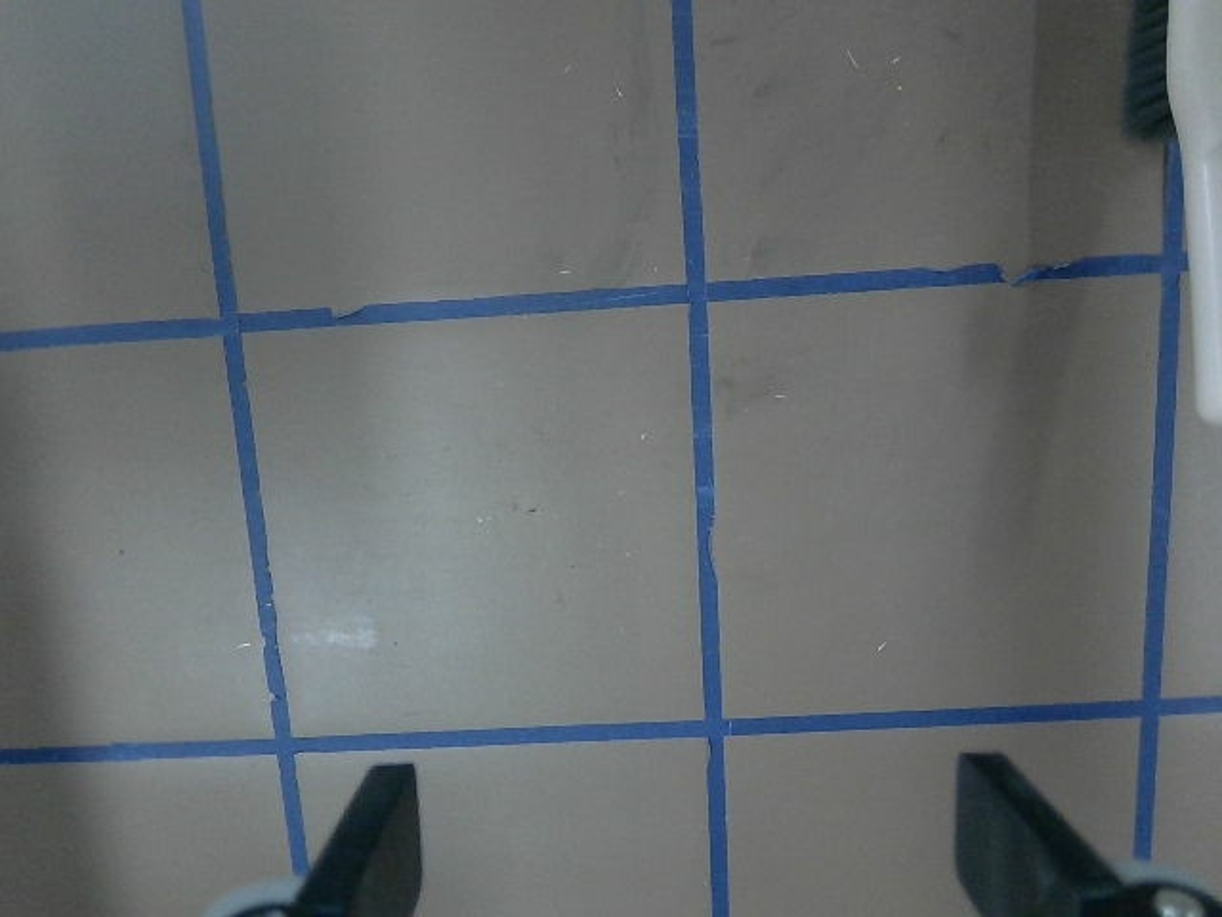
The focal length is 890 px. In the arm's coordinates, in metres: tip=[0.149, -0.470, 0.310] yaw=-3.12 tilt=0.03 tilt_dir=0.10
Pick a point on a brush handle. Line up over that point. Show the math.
Brush handle: pixel (1186, 75)
Going straight down, the gripper lands at: (661, 506)
Offset right in the picture ≈ 0.231 m
Offset up in the picture ≈ 0.194 m
Picture right, in the arm's axes = (cos(yaw), sin(yaw)) = (cos(-3.12), sin(-3.12)) = (-1.000, -0.022)
Picture up, in the arm's axes = (-sin(yaw), cos(yaw)) = (0.022, -1.000)
Move = offset right × picture right + offset up × picture up = 0.231 × (-1.000, -0.022) + 0.194 × (0.022, -1.000) = (-0.227, -0.199) m
Target = tip + move = (0.149, -0.470) + (-0.227, -0.199) = (-0.078, -0.669) m
Distance to move = √((-0.227)² + (-0.199)²) = 0.302 m
Lined up already (within 0.02 m)? 0.302 ≥ 0.02, so no
